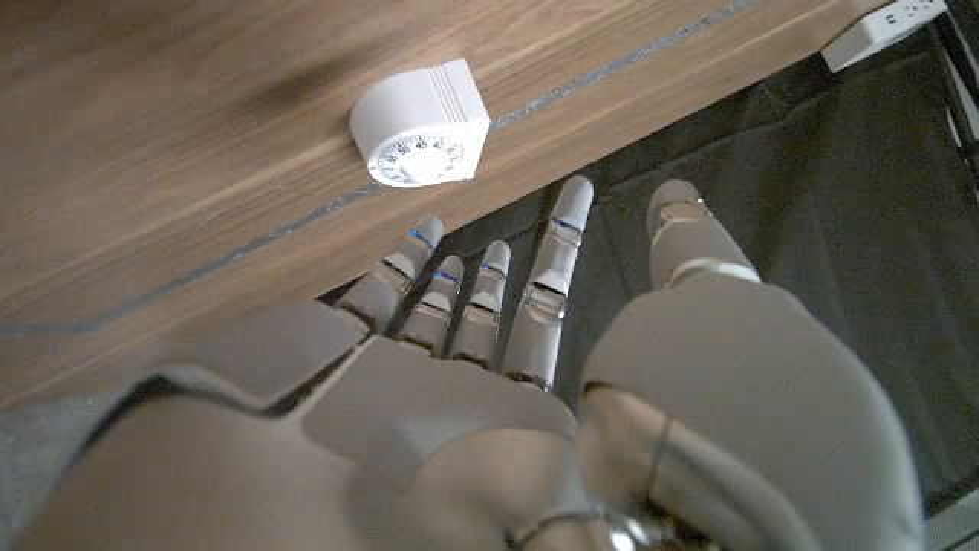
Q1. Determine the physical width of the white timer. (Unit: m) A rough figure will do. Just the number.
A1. 0.09

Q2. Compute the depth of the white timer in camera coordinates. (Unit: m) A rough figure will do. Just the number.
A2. 0.23

